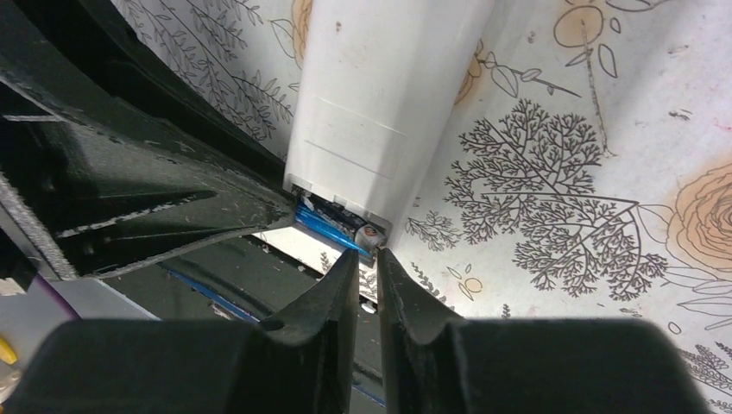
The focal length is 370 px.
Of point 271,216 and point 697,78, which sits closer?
point 697,78

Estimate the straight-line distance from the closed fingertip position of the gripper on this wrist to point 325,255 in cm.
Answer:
4.5

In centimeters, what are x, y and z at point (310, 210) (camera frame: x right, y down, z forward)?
(-2.6, 0.0, 16.3)

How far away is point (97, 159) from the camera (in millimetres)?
116

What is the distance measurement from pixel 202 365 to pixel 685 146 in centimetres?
13.8

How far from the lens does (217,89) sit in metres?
0.171

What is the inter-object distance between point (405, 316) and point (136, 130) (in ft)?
0.310

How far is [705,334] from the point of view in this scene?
0.131 meters

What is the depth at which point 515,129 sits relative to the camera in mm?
127

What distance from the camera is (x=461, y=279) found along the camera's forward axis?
163 millimetres

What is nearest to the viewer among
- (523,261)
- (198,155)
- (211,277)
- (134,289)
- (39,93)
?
(39,93)

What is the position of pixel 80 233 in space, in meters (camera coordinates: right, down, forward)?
(-0.098, 0.008, 0.126)

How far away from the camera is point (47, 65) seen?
3.63 inches

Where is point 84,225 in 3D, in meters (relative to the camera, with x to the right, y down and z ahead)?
(-0.092, 0.005, 0.119)

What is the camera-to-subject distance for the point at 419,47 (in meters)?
0.111

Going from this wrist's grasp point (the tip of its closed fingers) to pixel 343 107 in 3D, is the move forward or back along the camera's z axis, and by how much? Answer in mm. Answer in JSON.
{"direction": "back", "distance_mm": 20}

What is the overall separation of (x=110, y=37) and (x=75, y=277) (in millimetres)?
82

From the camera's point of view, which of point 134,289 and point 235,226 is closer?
point 235,226

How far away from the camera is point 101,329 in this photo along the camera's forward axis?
3.4 cm

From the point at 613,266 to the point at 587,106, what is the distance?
5.9 centimetres

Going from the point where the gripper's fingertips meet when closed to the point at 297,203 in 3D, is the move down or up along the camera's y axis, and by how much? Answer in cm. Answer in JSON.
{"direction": "up", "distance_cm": 2.2}

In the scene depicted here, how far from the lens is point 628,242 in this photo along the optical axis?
12.8 centimetres

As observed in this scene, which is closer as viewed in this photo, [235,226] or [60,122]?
[60,122]

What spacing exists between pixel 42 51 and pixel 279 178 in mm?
89

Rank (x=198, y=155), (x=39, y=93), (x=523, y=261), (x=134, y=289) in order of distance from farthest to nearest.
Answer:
(x=134, y=289), (x=523, y=261), (x=198, y=155), (x=39, y=93)

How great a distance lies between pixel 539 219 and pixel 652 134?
1.70 inches

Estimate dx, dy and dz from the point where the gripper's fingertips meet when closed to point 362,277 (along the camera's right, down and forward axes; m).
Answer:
(-0.002, 0.014, 0.035)
